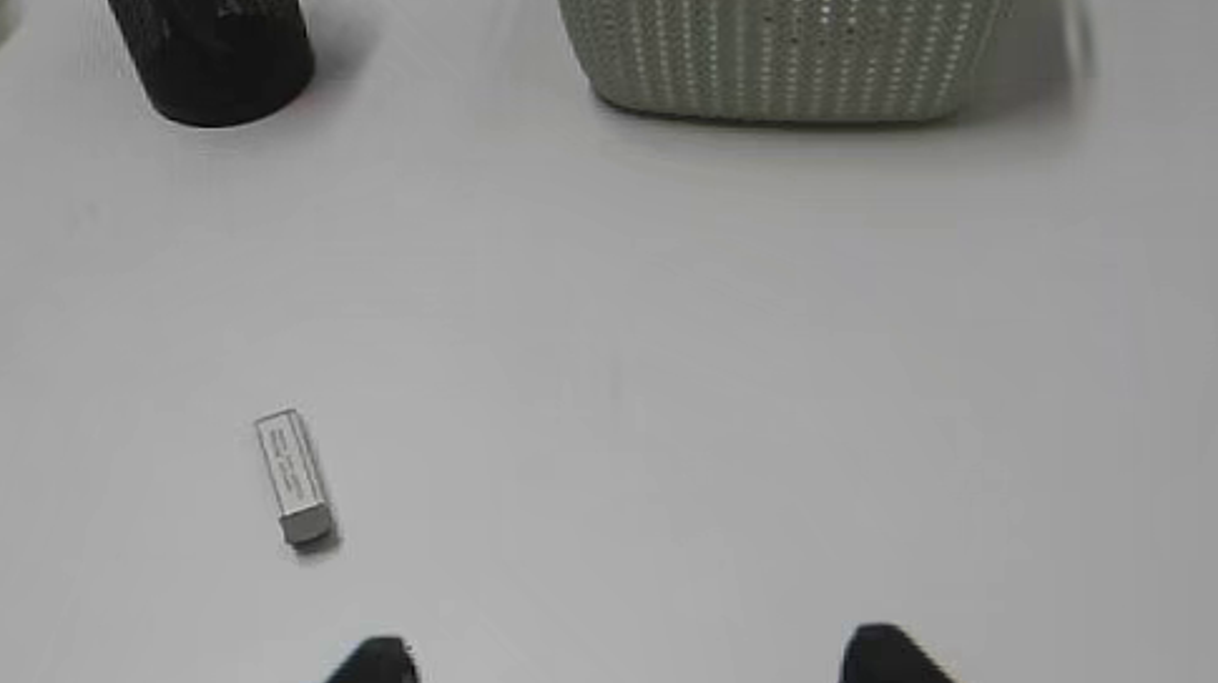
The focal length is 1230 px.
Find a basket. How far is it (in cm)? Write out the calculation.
Location: (754, 18)
Edge pixels: (563, 20), (1005, 20)
Size in pixels = 1005 − 563 = 442 px
Real size ≈ 16.9 cm
Distance = focal length × real size / size in pixels = 1230 × 16.9 / 442 = 47.0 cm
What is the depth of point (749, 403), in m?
0.418
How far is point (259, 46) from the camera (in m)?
0.514
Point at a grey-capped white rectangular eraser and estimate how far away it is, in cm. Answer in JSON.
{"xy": [285, 445], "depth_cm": 40.0}
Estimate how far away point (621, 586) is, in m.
0.375
